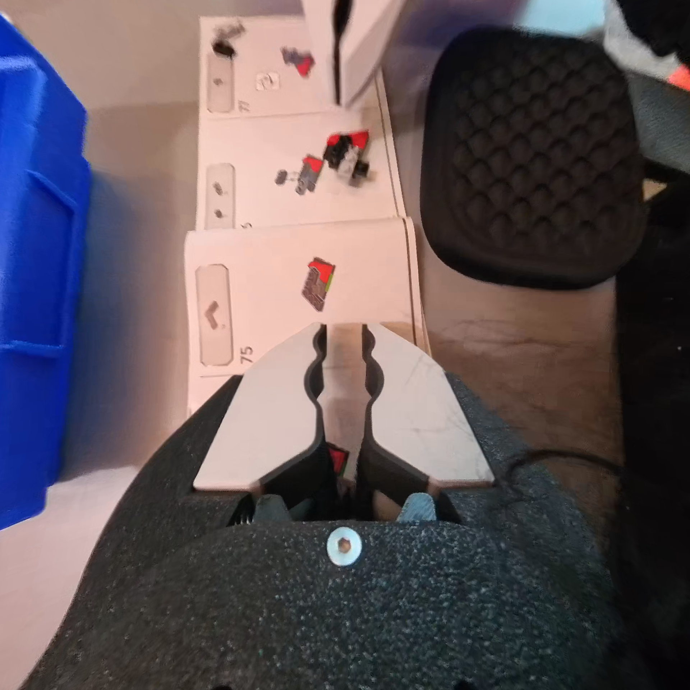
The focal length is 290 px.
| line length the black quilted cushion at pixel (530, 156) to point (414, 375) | 0.165 m |
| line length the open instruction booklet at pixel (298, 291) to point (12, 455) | 0.132 m |
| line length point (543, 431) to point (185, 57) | 0.335 m |
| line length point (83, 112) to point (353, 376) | 0.203 m |
